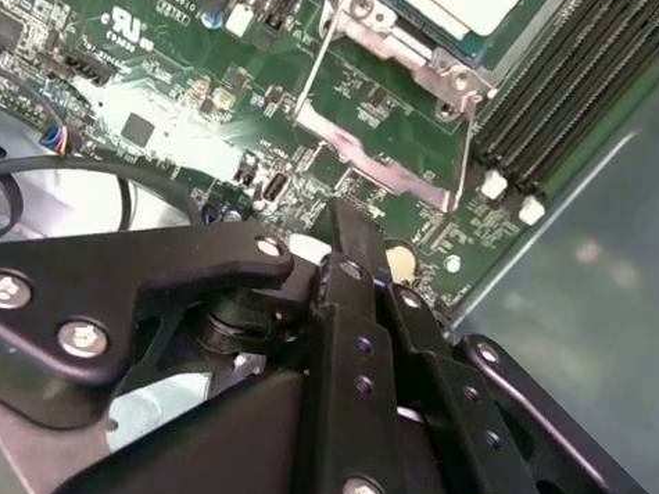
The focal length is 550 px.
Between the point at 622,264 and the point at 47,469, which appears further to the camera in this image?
the point at 622,264

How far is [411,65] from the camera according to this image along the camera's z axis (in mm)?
213

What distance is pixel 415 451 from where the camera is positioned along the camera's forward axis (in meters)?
0.085

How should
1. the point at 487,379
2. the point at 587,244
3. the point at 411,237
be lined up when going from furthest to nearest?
the point at 411,237 > the point at 587,244 > the point at 487,379

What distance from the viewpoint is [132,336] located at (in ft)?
0.240

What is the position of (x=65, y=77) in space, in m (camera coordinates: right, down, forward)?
(-0.104, -0.067, 0.213)

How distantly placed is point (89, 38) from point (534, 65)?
0.563 ft

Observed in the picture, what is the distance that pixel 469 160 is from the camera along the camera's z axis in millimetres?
223

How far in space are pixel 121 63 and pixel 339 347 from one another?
17.2cm

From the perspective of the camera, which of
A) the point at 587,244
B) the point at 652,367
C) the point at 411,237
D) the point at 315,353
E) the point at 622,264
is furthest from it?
the point at 411,237

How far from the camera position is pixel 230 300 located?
0.107 metres

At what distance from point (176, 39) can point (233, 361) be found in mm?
148

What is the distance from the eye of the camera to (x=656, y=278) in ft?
0.584

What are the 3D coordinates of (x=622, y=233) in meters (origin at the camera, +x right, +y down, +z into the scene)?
(0.106, -0.005, 0.201)

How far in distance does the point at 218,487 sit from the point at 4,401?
0.028 meters

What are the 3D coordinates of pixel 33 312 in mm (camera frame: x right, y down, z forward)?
(-37, 8, 67)

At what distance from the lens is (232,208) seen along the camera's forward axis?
240mm

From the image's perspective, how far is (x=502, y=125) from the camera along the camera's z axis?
0.743 ft

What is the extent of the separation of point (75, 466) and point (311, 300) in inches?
2.39

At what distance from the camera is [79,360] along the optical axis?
0.212 feet

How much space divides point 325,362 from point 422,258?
0.177 metres

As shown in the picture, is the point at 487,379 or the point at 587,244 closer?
the point at 487,379

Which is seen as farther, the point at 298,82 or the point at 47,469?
the point at 298,82
